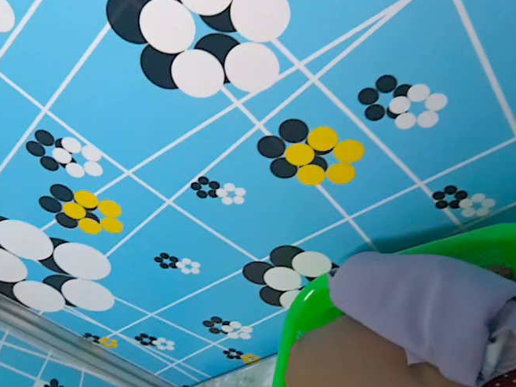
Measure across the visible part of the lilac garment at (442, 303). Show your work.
True size ≈ 10.3 cm
Edge pixels: (418, 362), (460, 261)
Apparent size = √((460 - 418)² + (362 - 261)²) = 109 px
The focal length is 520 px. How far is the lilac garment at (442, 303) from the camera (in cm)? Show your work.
Distance = focal length · true size / apparent size = 520 · 10.3 / 109 = 49.1 cm
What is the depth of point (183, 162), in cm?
63.5
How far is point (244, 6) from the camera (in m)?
0.48
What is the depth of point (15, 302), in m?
0.94
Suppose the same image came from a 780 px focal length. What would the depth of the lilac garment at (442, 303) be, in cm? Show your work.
Distance = focal length · true size / apparent size = 780 · 10.3 / 109 = 73.7 cm
